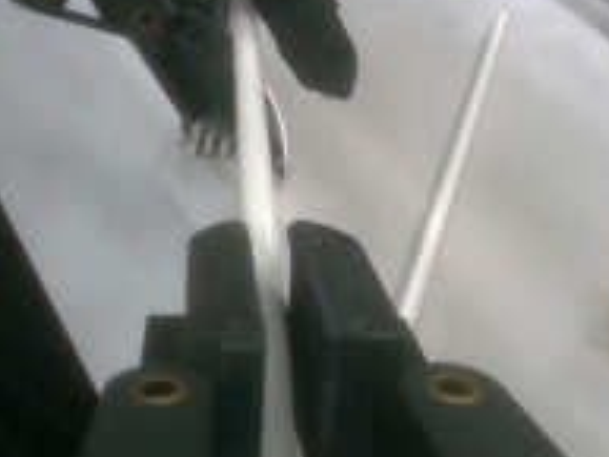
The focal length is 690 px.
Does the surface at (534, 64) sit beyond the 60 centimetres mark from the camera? No.
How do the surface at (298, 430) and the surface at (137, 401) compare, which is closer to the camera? The surface at (137, 401) is the nearer one.
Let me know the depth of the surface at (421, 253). 22.3 centimetres, roughly.
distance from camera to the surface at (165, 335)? Somewhere near 8.1 centimetres.
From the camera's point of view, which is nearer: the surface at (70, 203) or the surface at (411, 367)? Closer: the surface at (411, 367)
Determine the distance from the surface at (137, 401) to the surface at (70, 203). Around 17.9 centimetres.
